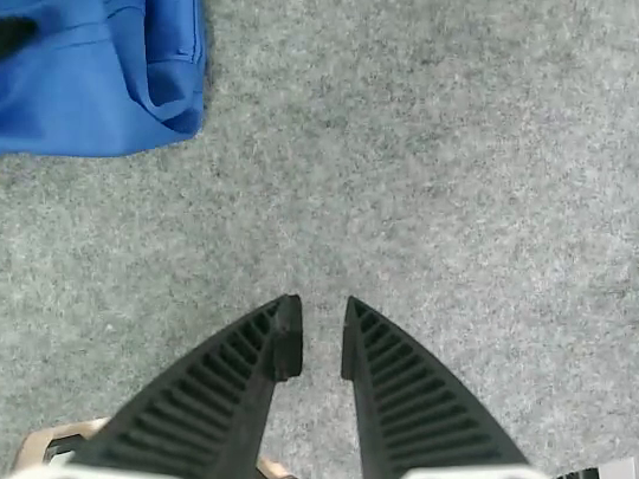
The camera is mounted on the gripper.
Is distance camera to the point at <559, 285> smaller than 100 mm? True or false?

false

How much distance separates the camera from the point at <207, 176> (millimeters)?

249 mm

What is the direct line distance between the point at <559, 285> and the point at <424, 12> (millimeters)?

157 mm

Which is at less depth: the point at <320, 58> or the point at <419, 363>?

the point at <419, 363>

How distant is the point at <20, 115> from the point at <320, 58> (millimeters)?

128 mm

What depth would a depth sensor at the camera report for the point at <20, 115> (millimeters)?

219 mm

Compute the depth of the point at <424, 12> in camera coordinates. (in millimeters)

249 mm

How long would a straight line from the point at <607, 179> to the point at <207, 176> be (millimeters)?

204 mm

